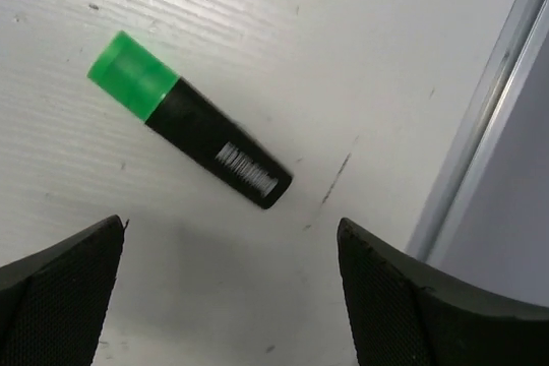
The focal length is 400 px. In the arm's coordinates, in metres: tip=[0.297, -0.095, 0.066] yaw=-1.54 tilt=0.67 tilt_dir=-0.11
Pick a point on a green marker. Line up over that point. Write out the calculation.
Green marker: pixel (146, 86)
Spot straight below the gripper: (221, 189)
Gap right in the picture ≈ -0.032 m
Gap up in the picture ≈ 0.051 m
Picture right, in the arm's axes = (cos(yaw), sin(yaw)) = (cos(-1.54), sin(-1.54)) = (0.031, -1.000)
Picture up, in the arm's axes = (-sin(yaw), cos(yaw)) = (1.000, 0.031)
Move = gap right · picture right + gap up · picture up = -0.032 · (0.031, -1.000) + 0.051 · (1.000, 0.031) = (0.050, 0.034) m
Goal = tip + move = (0.297, -0.095) + (0.050, 0.034) = (0.347, -0.061) m
Length of the move = √(0.050² + 0.034²) = 0.060 m
Already lined up (within 0.02 m)? 0.060 ≥ 0.02, so no
